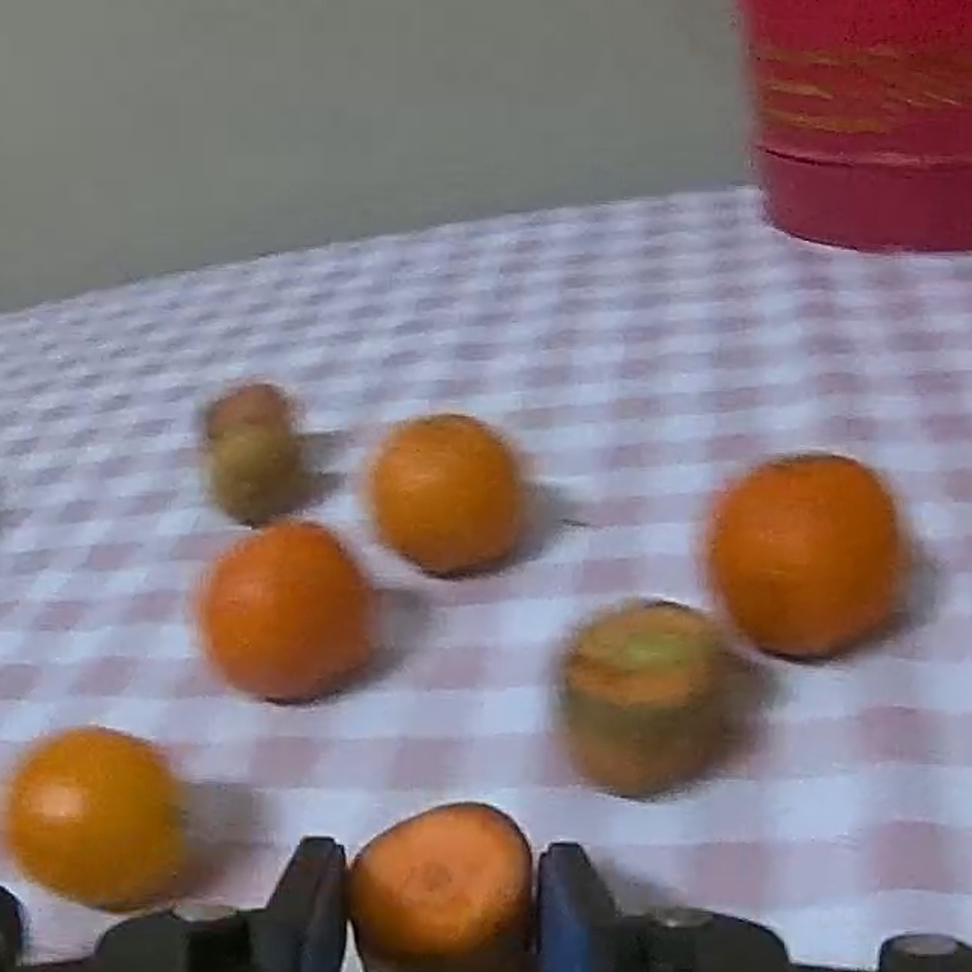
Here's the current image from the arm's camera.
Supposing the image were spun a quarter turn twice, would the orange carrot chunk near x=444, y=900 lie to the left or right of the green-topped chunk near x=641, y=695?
right

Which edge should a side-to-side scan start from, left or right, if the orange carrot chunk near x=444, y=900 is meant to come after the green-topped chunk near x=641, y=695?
right

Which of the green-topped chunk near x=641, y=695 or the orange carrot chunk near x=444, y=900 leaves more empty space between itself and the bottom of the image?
the green-topped chunk

